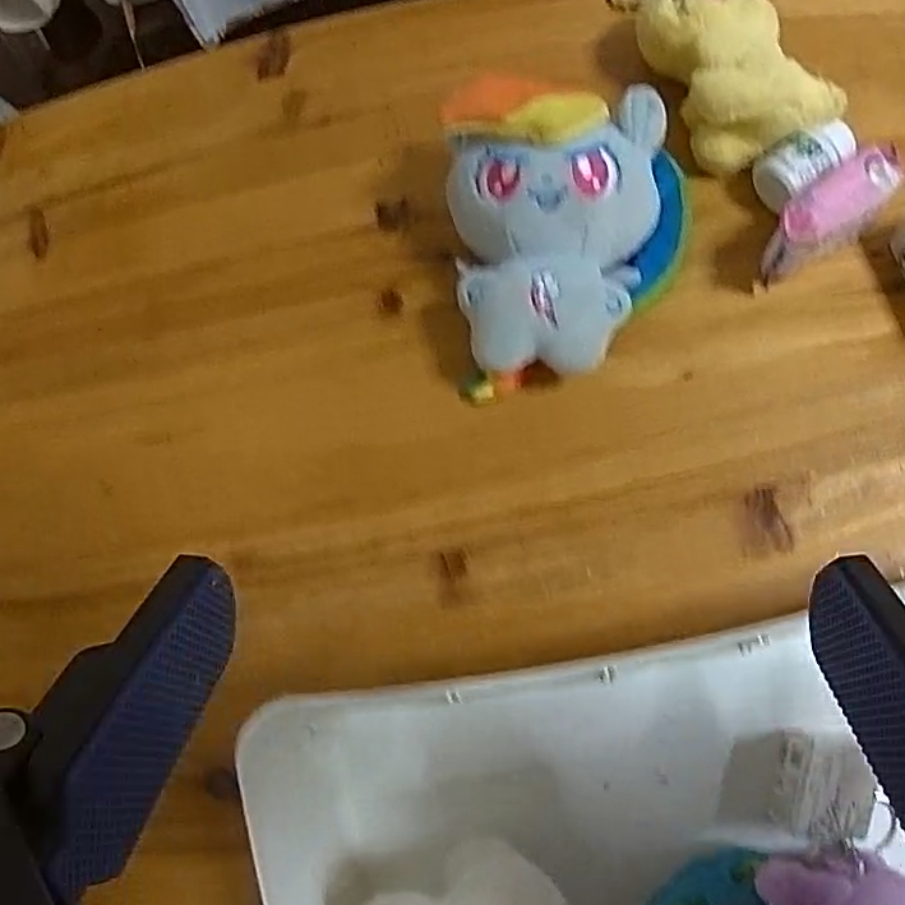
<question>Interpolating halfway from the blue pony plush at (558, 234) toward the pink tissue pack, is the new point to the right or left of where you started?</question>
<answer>right</answer>
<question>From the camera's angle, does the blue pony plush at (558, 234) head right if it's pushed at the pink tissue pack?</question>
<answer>yes</answer>
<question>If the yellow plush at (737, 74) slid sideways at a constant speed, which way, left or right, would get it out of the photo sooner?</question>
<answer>right</answer>
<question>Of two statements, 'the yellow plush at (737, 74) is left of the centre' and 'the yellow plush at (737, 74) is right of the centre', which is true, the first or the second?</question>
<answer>the second</answer>
